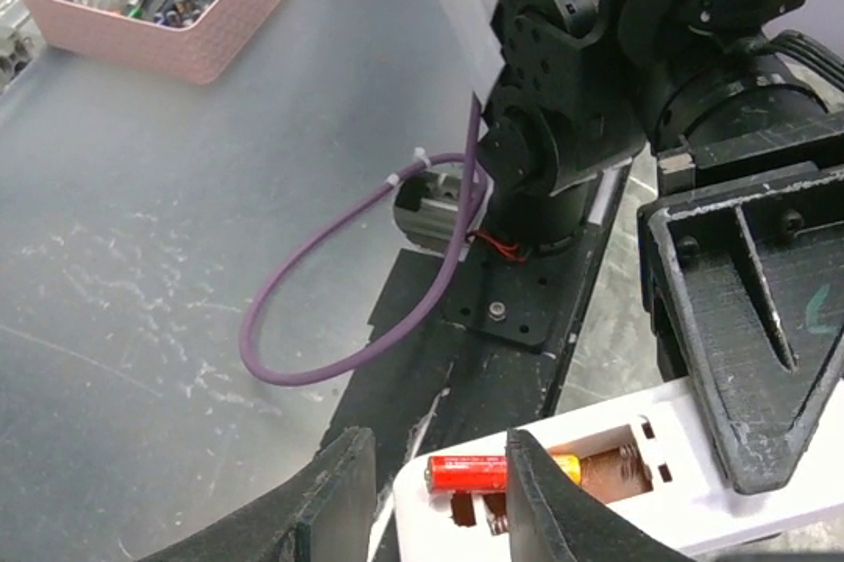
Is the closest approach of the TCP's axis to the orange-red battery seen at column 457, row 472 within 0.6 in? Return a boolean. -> False
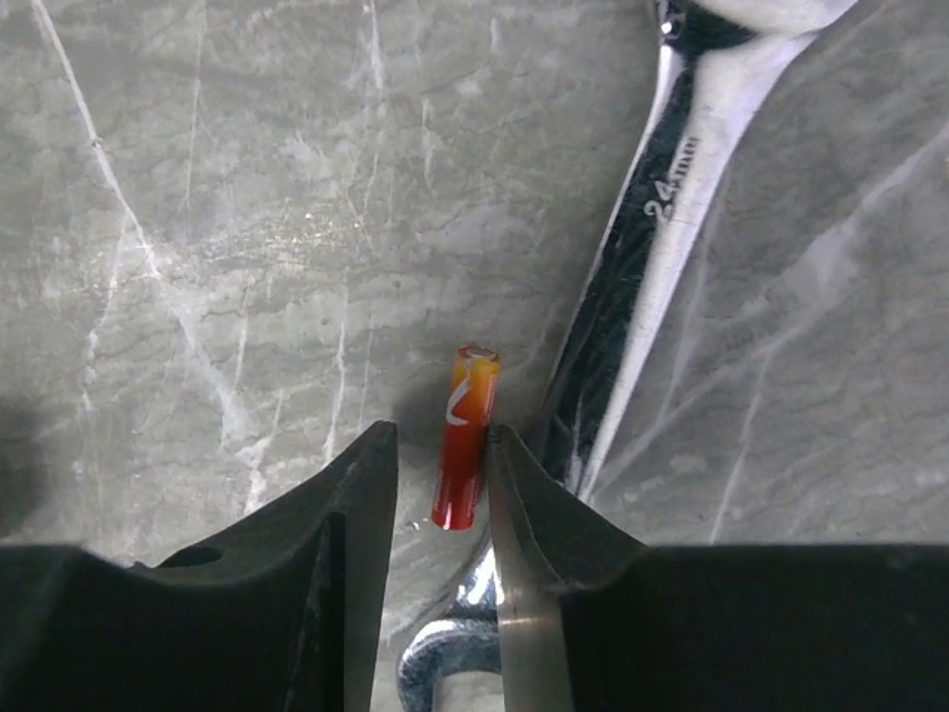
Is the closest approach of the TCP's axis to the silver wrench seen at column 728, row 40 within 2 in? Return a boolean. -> False
